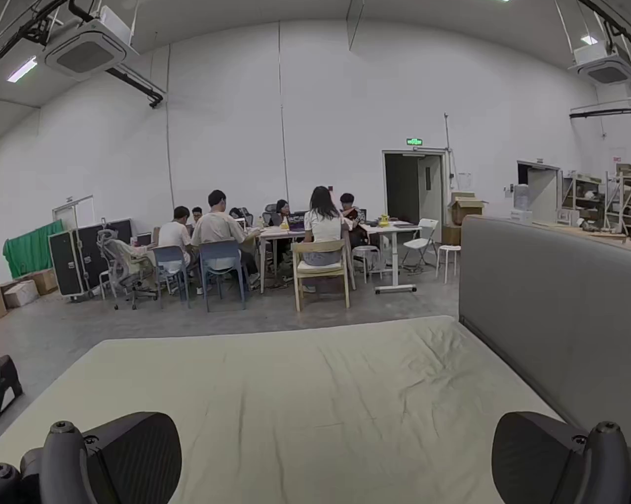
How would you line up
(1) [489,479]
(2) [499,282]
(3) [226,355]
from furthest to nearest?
(3) [226,355]
(2) [499,282]
(1) [489,479]

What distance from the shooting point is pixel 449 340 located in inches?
41.59

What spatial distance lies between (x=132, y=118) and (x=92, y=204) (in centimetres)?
232.9

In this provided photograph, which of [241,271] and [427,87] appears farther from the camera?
[427,87]

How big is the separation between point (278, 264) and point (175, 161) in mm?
3589

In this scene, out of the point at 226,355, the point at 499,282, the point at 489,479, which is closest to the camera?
the point at 489,479

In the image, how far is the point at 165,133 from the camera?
5523 millimetres

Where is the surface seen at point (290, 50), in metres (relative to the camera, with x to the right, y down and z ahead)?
(-0.619, -4.544, 5.317)

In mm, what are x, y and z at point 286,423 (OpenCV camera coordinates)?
(-90, 489, 704)

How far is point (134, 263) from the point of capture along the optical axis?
3.485 meters

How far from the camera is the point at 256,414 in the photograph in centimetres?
75.0

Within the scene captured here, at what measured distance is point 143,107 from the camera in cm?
536.5

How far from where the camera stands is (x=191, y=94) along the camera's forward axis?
539.8 cm

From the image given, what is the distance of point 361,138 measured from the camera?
573.8 centimetres

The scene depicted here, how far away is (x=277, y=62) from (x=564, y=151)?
26.993 feet

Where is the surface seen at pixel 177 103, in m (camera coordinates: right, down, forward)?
(-3.137, -3.445, 5.417)

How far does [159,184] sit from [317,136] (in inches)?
144.86

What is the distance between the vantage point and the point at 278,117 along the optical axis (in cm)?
559.5

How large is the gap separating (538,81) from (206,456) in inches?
391.87

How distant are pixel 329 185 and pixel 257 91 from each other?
2643 mm

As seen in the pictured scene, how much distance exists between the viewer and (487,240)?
959 millimetres

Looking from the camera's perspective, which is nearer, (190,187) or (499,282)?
(499,282)

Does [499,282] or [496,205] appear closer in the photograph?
[499,282]
